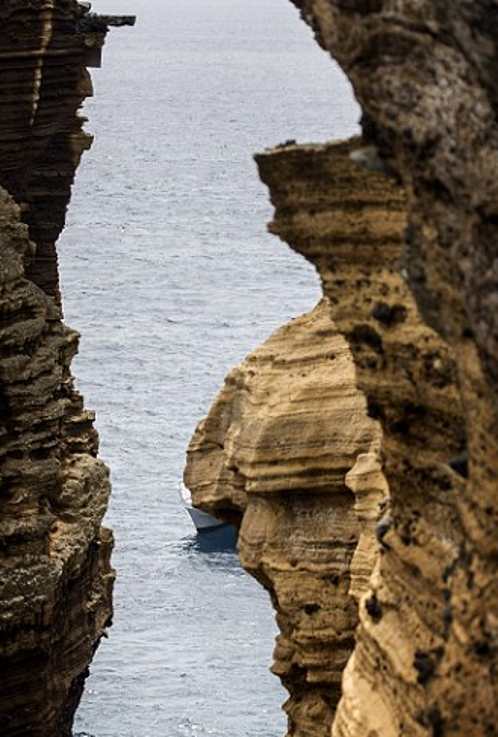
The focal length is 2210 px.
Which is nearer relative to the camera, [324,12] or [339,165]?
[324,12]

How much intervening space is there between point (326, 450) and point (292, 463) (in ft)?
1.68

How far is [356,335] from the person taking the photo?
15.2 metres

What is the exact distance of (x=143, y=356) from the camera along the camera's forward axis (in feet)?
262

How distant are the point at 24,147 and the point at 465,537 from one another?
22.8 metres

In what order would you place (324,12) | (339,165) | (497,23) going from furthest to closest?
(339,165) → (324,12) → (497,23)

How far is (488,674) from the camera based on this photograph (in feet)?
39.3

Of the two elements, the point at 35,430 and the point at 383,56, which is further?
the point at 35,430

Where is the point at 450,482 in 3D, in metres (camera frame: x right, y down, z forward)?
(1.27, 0.72, 13.96)

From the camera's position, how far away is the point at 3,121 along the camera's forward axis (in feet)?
111

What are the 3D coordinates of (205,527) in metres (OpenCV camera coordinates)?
(-1.16, 4.20, 58.53)

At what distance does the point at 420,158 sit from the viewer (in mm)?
11670

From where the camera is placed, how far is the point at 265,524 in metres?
25.0

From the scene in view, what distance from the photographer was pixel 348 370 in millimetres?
24794

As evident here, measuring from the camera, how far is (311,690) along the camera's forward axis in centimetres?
2495

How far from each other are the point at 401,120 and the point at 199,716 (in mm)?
35364

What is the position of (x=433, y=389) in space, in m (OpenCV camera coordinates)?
(1.20, 0.14, 14.40)

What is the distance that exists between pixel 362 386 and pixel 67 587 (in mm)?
16111

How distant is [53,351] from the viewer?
3029 centimetres

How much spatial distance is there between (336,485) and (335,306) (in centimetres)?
892

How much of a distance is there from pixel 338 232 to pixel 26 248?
14.6 meters

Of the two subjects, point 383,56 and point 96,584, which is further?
point 96,584

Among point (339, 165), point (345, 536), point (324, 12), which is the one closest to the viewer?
point (324, 12)
